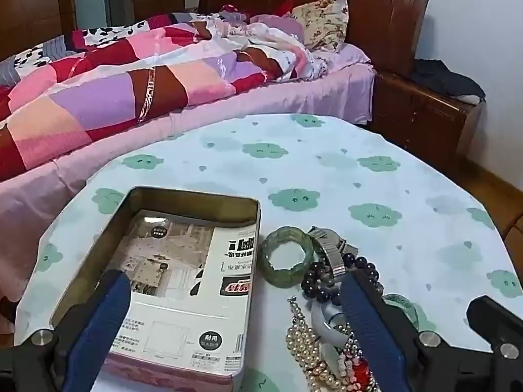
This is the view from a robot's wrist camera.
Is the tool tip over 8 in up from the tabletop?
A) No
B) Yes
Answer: A
